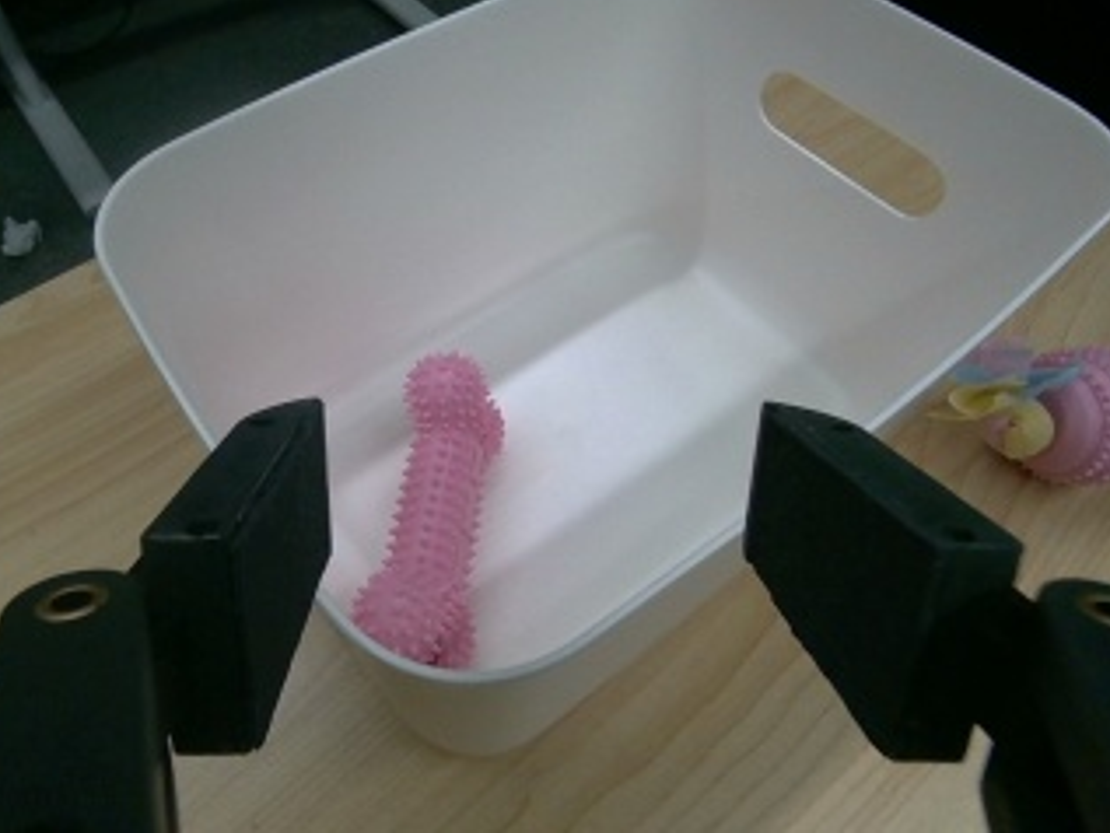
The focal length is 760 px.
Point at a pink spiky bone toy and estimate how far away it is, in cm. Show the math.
Position in the image: (1087, 411)
Edge pixels: (1071, 351), (1071, 481)
Size in pixels = 481 - 351 = 130 px
Actual size ~ 5.1 cm
Depth = focal length * actual size / size in pixels = 760 * 5.1 / 130 = 29.8 cm
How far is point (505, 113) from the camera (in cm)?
29.2
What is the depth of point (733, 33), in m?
0.301
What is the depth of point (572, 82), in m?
0.302
